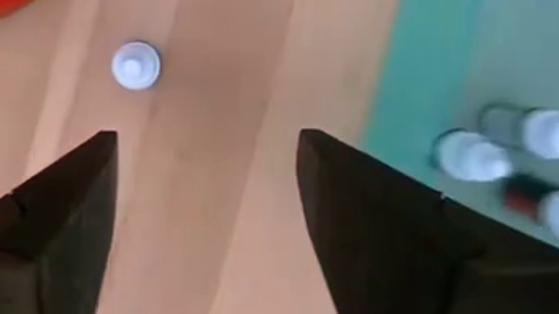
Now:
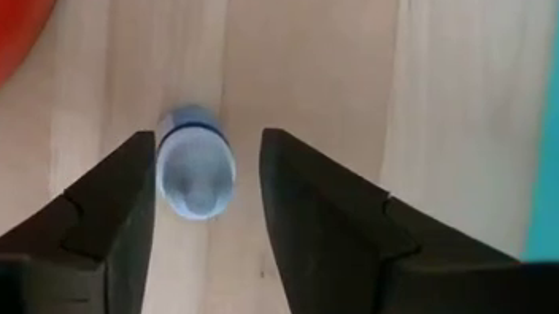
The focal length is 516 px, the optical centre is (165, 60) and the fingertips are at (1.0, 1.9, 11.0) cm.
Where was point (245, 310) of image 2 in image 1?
[163, 171]
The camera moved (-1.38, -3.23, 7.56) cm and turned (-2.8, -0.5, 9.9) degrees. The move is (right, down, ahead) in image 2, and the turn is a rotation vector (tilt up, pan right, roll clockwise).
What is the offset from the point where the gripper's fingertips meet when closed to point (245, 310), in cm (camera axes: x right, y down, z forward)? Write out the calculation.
Match in image 1: (163, 171)
Lens distortion: small
With the camera's turn undone = (163, 171) rotated by (2.8, 0.5, -9.9) degrees = (184, 143)
Shift in y = 143 − 310 = -167 px
Pixels from centre = 143 − 60 = 83 px
Depth = (focal length × move down − pixels from centre × move ahead) ÷ shift = (516 × (-3.23) − 83 × 7.56) ÷ (-167) = (-1666.68 − 627.48) ÷ (-167) = -2294.16 ÷ (-167) = 13.7 cm
Right of the camera = (x − centre x) × depth ÷ focal length = (245 − 165) × 13.7 ÷ 516 = 2.1 cm
Down from the camera = (y − centre y) × depth ÷ focal length = (310 − 60) × 13.7 ÷ 516 = 6.6 cm
From the fingertips = (right, down, depth) − fingertips = (2.1, 6.6, 13.7) − (1.0, 1.9, 11.0) = (1.1, 4.7, 2.7) cm
Would closing now pinch that exact spot? no
